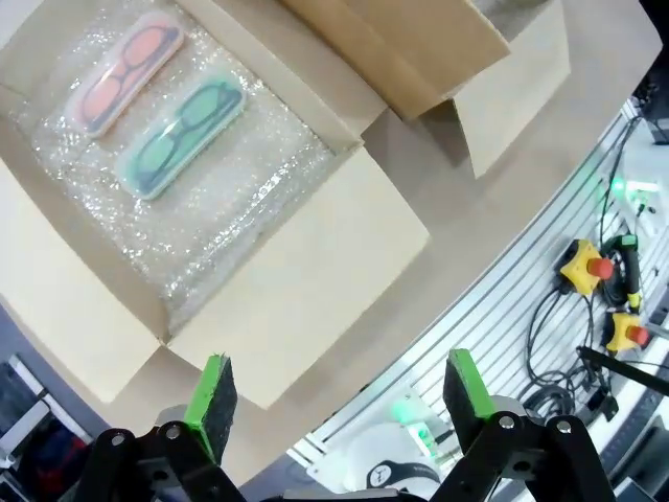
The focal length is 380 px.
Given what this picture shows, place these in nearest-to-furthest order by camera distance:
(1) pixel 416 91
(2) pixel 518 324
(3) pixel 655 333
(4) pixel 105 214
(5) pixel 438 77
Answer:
1. (5) pixel 438 77
2. (1) pixel 416 91
3. (4) pixel 105 214
4. (2) pixel 518 324
5. (3) pixel 655 333

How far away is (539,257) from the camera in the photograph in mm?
630

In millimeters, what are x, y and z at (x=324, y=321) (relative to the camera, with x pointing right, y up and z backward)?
(-9, -59, -342)

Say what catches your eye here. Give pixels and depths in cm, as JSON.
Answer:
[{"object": "green case", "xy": [180, 137], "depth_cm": 36.3}, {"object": "pink case", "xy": [125, 73], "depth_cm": 32.8}]

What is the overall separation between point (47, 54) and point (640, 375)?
39.38 inches

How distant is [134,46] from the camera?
32.1cm

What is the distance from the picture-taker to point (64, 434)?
3.419ft

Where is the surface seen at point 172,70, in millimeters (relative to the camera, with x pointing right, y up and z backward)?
(-175, 202, -353)

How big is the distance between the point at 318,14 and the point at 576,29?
1.424ft

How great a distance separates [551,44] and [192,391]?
0.608 meters

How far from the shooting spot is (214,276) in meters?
0.365

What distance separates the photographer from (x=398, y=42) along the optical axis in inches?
11.75

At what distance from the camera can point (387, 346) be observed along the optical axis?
44.9cm

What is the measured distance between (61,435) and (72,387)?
1.054 metres

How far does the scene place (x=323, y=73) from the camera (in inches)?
15.27

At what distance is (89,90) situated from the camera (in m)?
0.358

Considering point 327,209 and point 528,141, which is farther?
point 528,141
